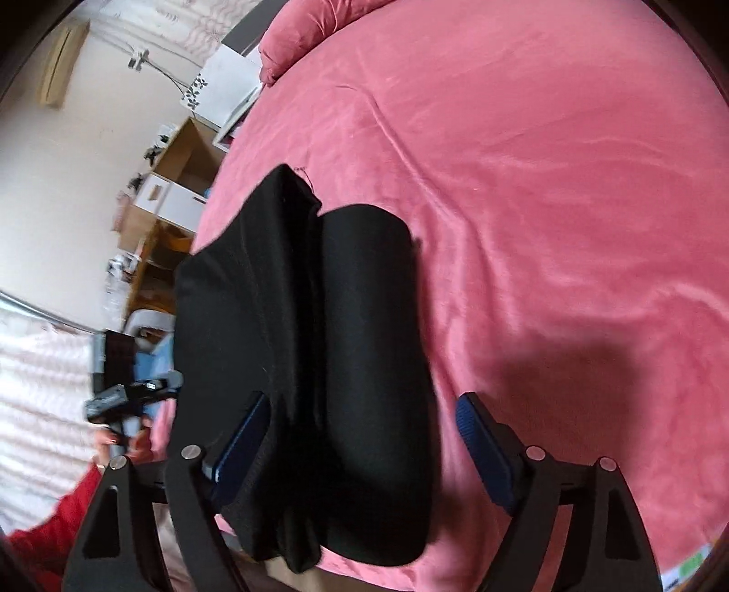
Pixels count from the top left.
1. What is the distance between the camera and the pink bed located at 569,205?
4.1 inches
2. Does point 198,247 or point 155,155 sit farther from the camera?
point 155,155
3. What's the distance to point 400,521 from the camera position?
4.1 inches
